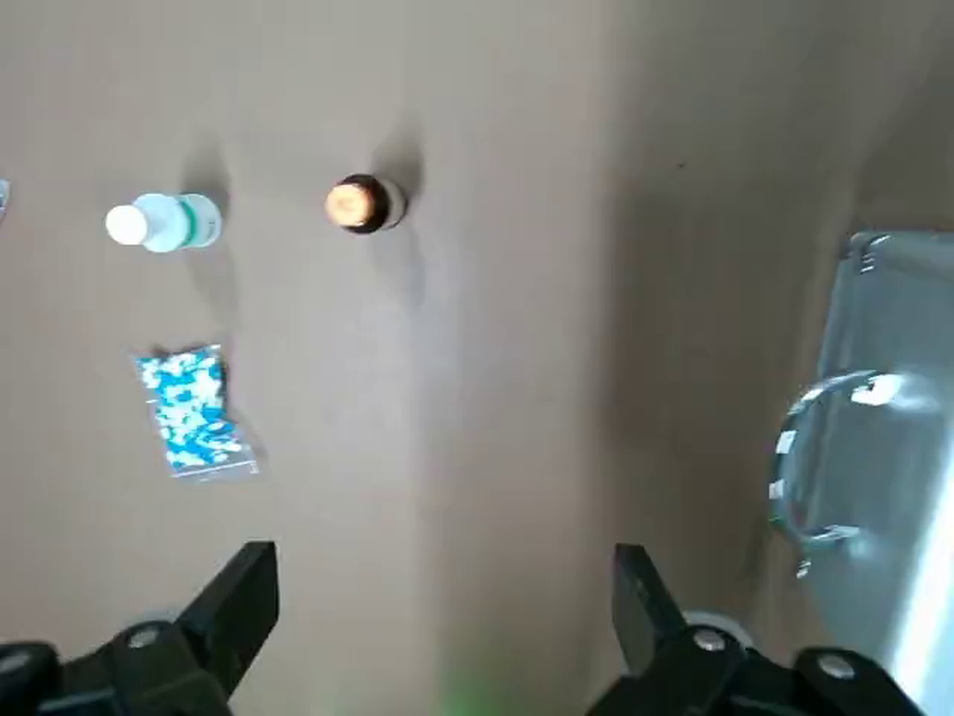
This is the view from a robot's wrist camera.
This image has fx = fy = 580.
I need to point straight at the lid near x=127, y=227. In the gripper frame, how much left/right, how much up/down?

Left: 0.258 metres, up: 0.118 metres.

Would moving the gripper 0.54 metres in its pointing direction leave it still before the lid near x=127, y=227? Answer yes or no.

No.

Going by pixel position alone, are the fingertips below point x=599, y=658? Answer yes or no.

No.

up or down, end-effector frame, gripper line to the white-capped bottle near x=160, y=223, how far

Up: 0.124 metres.

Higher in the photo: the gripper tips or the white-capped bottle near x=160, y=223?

The white-capped bottle near x=160, y=223.

